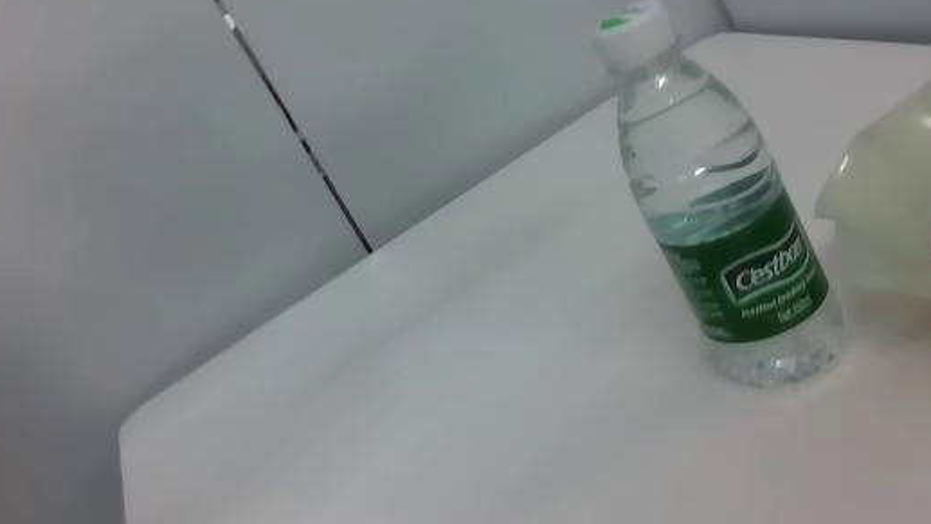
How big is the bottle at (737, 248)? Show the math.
Real size ≈ 17.7 cm
Edge pixels: (623, 11), (799, 378)
Size in the image = √((799 − 623)² + (378 − 11)²) = 407 px
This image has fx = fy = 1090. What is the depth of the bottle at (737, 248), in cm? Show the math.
Depth = focal length × real size ÷ size in the image = 1090 × 17.7 ÷ 407 = 47.4 cm
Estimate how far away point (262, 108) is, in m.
0.88
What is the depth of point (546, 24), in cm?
91.6
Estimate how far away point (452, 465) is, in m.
0.56
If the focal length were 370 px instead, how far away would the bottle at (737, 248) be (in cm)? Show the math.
Depth = focal length × real size ÷ size in the image = 370 × 17.7 ÷ 407 = 16.1 cm
